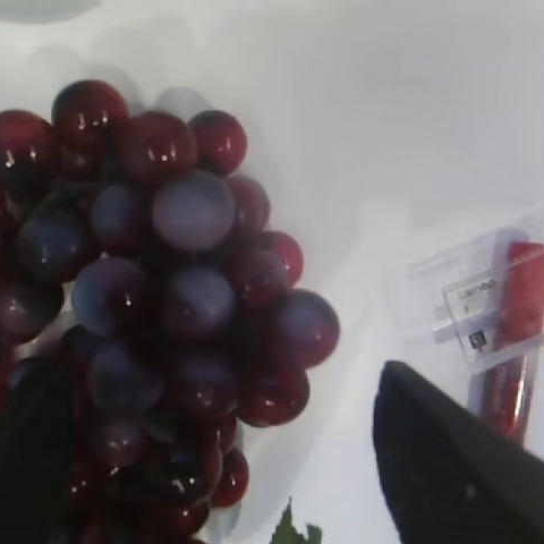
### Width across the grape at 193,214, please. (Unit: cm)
1.8 centimetres

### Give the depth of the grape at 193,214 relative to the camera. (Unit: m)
0.119 metres

